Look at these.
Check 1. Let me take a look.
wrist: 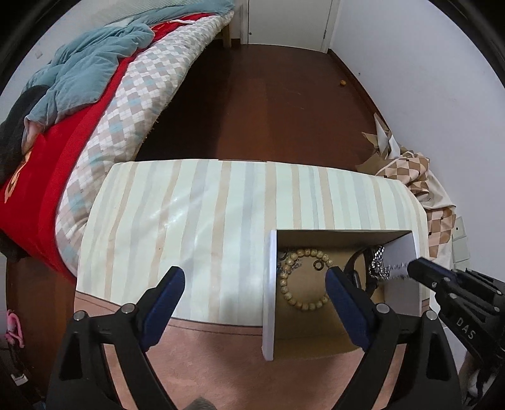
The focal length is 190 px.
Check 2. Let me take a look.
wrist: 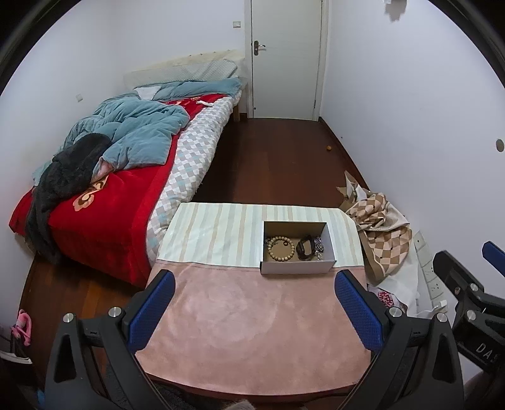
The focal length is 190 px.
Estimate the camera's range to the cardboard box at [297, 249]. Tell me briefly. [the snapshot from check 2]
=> It's about 20.0 inches away.
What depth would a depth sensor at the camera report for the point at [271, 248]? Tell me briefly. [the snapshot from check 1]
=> Depth: 6.5 inches.
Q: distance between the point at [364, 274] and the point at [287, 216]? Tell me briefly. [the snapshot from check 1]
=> About 5.3 inches, straight-line.
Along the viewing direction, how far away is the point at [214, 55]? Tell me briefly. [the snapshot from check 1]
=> 50.7 inches, roughly.
